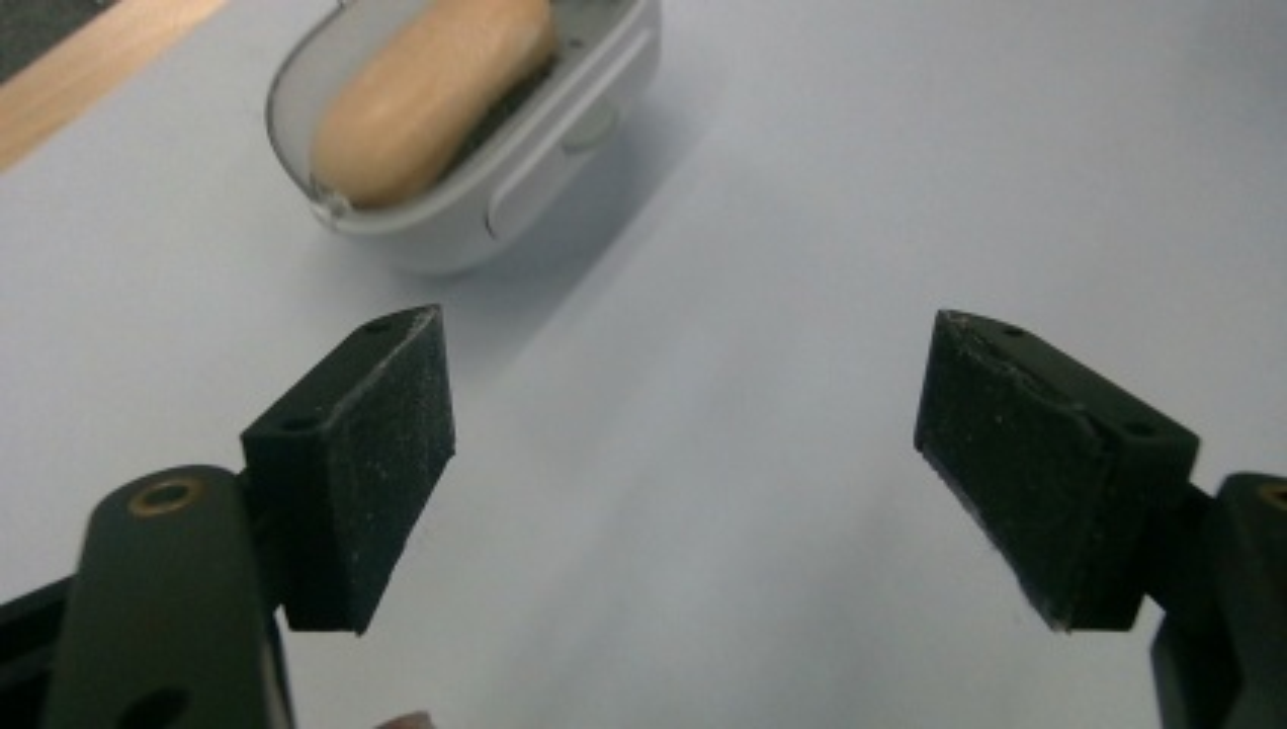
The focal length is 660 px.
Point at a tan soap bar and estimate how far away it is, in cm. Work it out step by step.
Pixel: (472, 47)
Edges: (388, 46), (469, 128)
Size in the image = √((469 − 388)² + (128 − 46)²) = 115 px
Real size ≈ 3.4 cm
Distance from the camera = focal length × real size ÷ size in the image = 660 × 3.4 ÷ 115 = 19.5 cm
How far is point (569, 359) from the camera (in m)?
0.224
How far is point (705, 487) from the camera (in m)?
0.211
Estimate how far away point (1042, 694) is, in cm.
19.3
